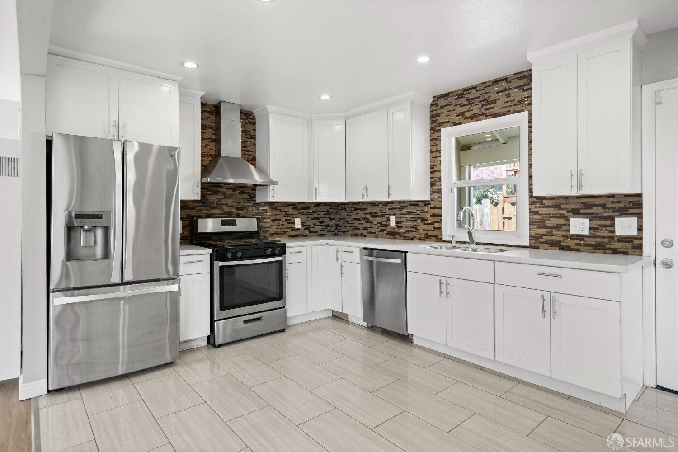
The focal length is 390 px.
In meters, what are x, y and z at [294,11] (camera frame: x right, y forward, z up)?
(-0.27, 2.31, 1.29)

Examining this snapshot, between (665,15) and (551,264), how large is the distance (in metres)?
1.67

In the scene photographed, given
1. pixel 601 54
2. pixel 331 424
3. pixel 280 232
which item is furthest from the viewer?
pixel 280 232

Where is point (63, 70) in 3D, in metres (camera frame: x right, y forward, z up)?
(-1.99, 2.78, 1.12)

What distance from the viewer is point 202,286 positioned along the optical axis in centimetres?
346

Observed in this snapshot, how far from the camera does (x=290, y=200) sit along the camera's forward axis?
4465 millimetres

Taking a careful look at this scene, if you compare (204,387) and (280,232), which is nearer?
(204,387)

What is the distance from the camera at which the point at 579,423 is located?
2180 millimetres

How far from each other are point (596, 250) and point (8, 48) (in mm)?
4335

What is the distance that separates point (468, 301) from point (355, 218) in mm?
2297

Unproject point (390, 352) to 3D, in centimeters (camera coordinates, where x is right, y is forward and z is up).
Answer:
(44, 332, -109)

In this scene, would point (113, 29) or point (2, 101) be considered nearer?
point (113, 29)

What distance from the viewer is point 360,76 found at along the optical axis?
11.2 ft

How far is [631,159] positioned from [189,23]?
9.76 feet

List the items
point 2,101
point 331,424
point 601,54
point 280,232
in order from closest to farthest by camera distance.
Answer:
1. point 331,424
2. point 601,54
3. point 2,101
4. point 280,232

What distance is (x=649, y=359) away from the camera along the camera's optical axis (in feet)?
8.61

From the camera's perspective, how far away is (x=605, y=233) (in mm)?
2818

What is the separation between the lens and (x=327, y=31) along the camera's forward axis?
8.48 ft

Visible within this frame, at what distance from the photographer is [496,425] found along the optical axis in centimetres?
216

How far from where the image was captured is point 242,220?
4.30m

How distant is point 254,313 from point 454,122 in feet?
8.91

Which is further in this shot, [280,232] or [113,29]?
[280,232]

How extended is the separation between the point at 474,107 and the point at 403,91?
0.70 meters
